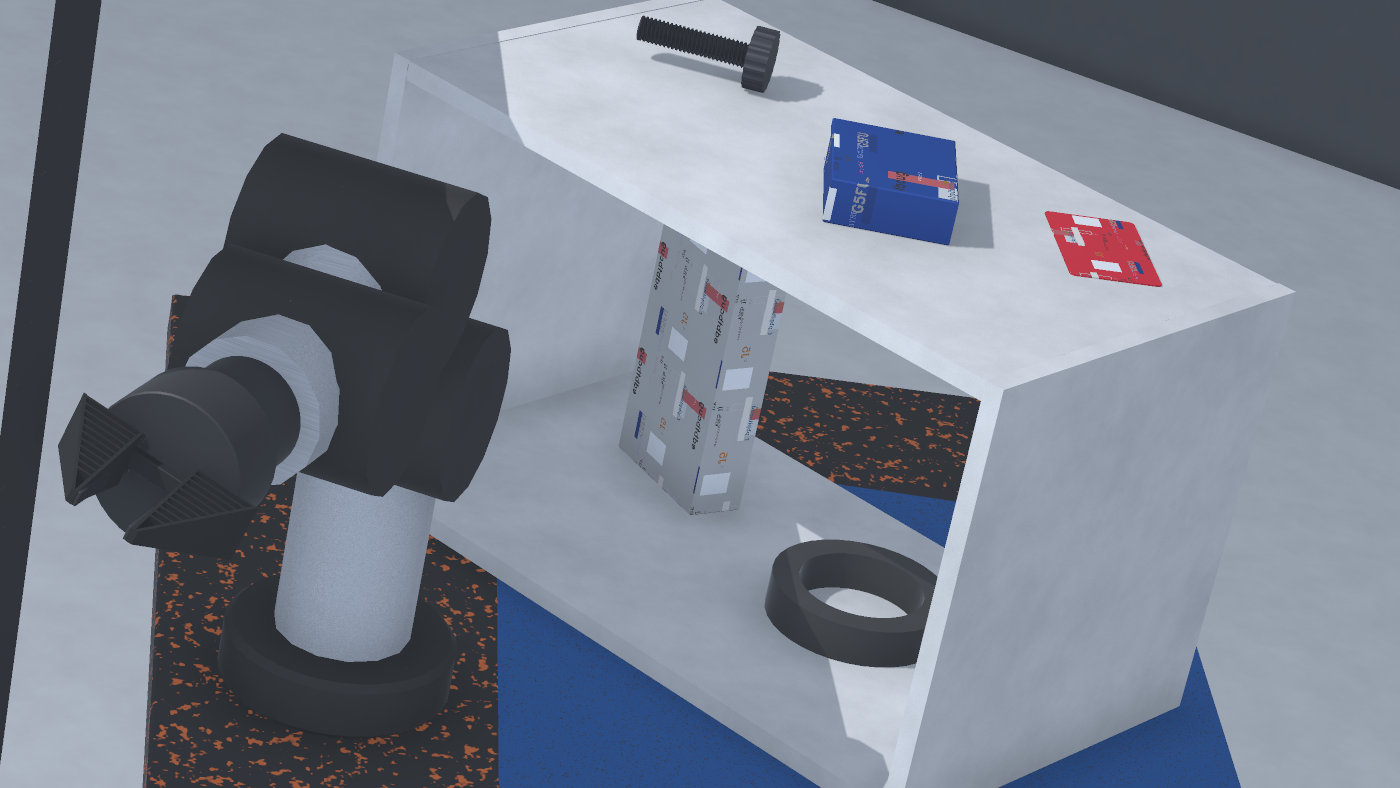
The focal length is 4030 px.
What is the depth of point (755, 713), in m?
2.288
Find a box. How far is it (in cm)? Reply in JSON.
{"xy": [700, 374], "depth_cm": 246.4}
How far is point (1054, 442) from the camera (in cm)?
216.6
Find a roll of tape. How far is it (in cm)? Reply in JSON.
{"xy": [841, 626], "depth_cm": 235.1}
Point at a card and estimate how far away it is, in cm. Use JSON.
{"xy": [1102, 249], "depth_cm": 229.7}
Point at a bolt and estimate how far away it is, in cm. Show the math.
Position in the image: (719, 48)
Endpoints: (638, 26), (774, 63)
Apparent size = √((774 − 638)² + (63 − 26)²) = 141 px
Physical size ≈ 8.8 cm
Distance from the camera = focal length × physical size / apparent size = 4030 × 8.8 / 141 = 251.5 cm
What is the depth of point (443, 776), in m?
2.190
